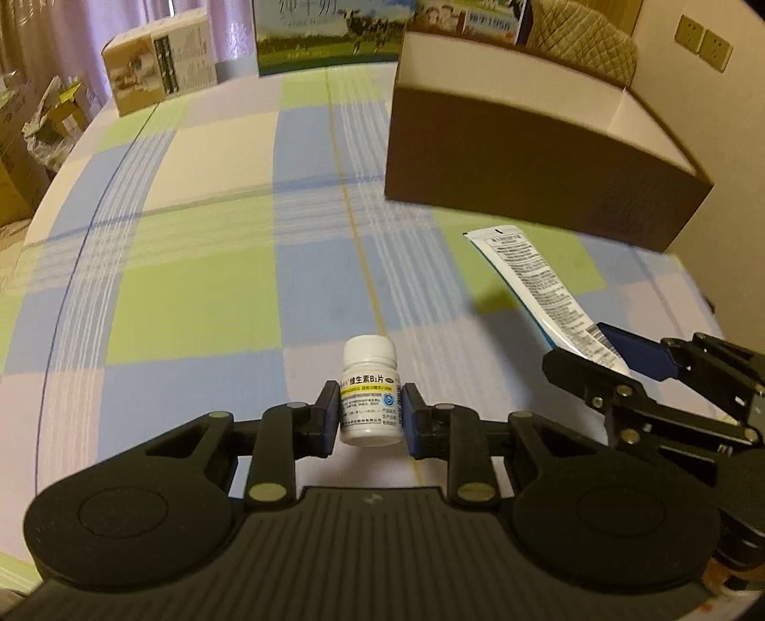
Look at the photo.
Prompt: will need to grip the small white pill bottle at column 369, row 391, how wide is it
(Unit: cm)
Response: 2.4 centimetres

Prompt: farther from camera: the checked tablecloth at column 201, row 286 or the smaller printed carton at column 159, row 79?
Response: the smaller printed carton

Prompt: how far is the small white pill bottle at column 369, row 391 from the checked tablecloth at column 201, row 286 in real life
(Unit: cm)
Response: 19.1 centimetres

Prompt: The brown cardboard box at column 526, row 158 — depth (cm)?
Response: 26.3 centimetres

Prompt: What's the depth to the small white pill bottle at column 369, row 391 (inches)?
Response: 5.6 inches

